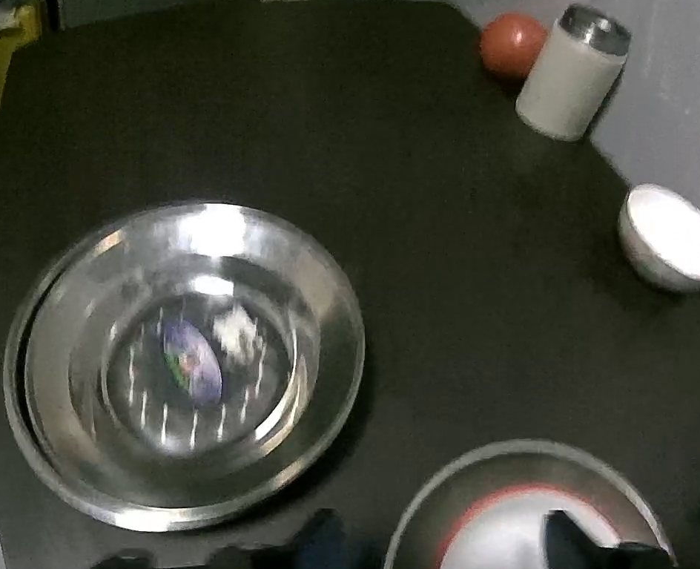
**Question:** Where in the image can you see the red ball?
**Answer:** (510, 41)

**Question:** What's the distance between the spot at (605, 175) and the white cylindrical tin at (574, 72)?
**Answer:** approximately 9.3 centimetres

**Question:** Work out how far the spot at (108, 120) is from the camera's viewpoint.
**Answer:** approximately 38.1 centimetres

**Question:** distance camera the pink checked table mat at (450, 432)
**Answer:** This image doesn't seem to have a pink checked table mat in it.

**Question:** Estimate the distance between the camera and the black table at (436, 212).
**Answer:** approximately 36.2 centimetres

